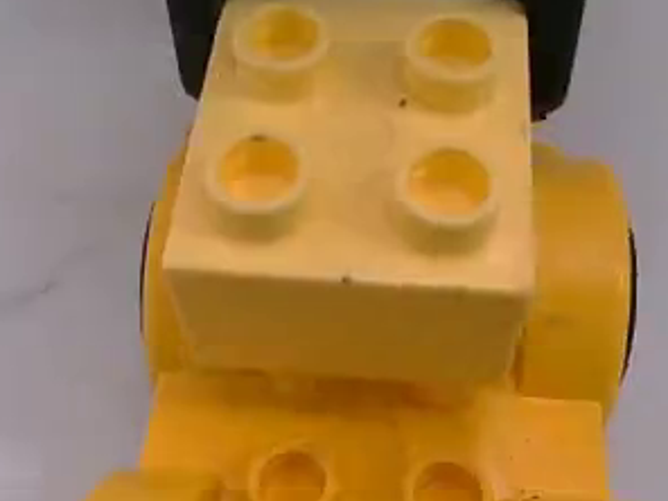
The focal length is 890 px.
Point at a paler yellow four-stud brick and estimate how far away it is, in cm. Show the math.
Position in the image: (353, 328)
Edges: (181, 178), (530, 193)
Apparent span = √((530 − 181)² + (193 − 178)²) = 349 px
Real span ≈ 3.2 cm
Distance = focal length × real span ÷ apparent span = 890 × 3.2 ÷ 349 = 8.2 cm
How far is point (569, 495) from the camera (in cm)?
9.5
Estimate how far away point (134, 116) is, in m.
0.158
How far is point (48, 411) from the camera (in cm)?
12.3
